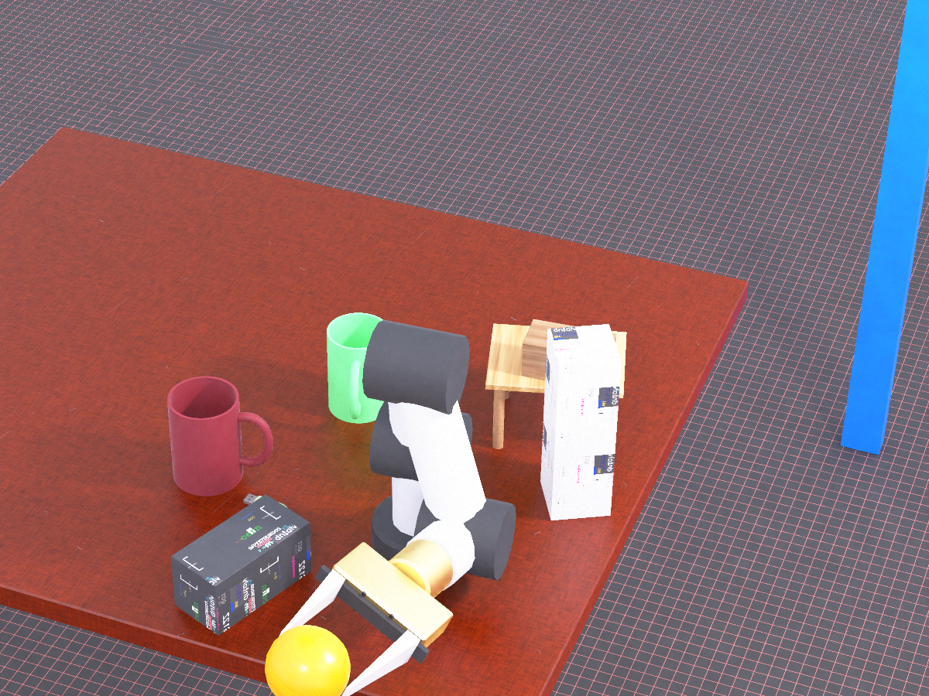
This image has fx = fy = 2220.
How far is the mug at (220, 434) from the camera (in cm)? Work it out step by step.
True span ≈ 12.4 cm
Edges: (216, 377), (225, 492)
Span in pixels = √((225 − 216)² + (492 − 377)²) = 115 px
Distance = focal length × true span / span in pixels = 2220 × 12.4 / 115 = 239.4 cm
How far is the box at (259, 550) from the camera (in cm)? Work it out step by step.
True span ≈ 15.4 cm
Edges: (178, 607), (304, 520)
Span in pixels = √((304 − 178)² + (607 − 520)²) = 153 px
Distance = focal length × true span / span in pixels = 2220 × 15.4 / 153 = 223.5 cm
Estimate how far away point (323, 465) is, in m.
2.439
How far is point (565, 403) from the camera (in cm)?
227.8
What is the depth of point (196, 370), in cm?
257.4
